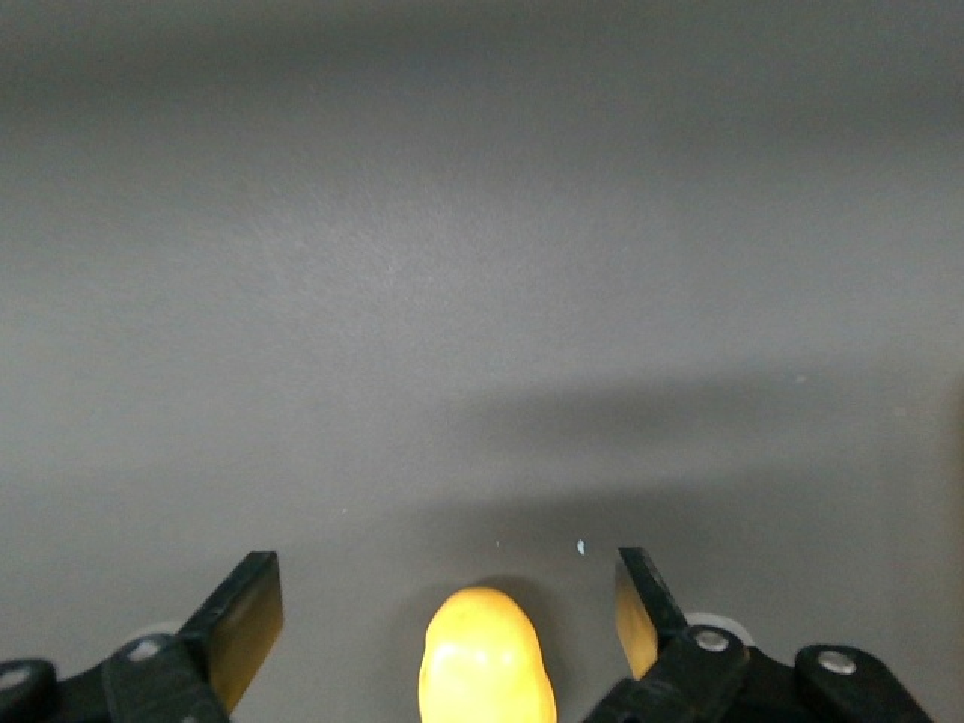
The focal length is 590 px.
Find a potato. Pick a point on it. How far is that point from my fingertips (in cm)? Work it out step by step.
Where the fingertips would meet: at (450, 588), depth ≈ 16.4 cm
Potato: at (482, 660), depth ≈ 27.3 cm
Forward = object depth - fingertip depth = 27.3 - 16.4 = 10.9 cm
Right of the fingertips ≈ 0.8 cm
Down from the fingertips ≈ 7.5 cm
Distance = sqrt(forward^2 + right^2 + down^2) = sqrt(10.9^2 + 0.8^2 + 7.5^2) = 13.3 cm
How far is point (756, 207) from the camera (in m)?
0.29
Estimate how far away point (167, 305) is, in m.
0.31
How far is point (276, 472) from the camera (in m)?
0.31
